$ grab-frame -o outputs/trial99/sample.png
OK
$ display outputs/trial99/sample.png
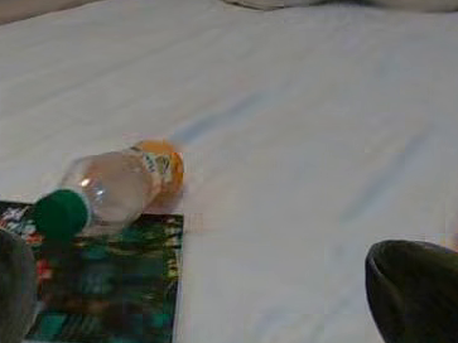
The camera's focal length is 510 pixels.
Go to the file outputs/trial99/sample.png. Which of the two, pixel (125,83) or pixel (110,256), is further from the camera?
Pixel (125,83).
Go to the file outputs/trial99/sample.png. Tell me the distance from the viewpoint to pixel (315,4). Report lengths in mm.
About 1076mm.
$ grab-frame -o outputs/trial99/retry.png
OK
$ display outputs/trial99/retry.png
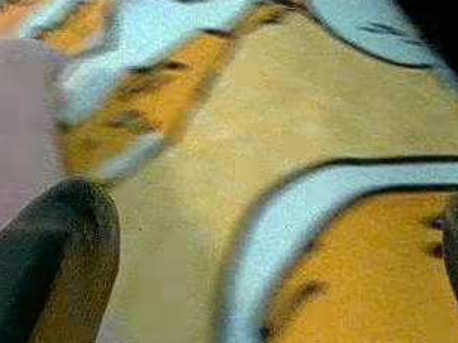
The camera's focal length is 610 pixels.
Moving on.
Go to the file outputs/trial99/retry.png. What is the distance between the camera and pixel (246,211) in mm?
About 275mm.
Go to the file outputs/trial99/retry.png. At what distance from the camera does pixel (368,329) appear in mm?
About 223mm.
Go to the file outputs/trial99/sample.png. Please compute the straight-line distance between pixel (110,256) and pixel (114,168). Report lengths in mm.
About 64mm.
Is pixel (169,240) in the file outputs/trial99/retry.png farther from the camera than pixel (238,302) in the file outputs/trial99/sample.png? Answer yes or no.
No.
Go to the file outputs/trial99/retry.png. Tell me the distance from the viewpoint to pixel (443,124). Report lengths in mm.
About 316mm.
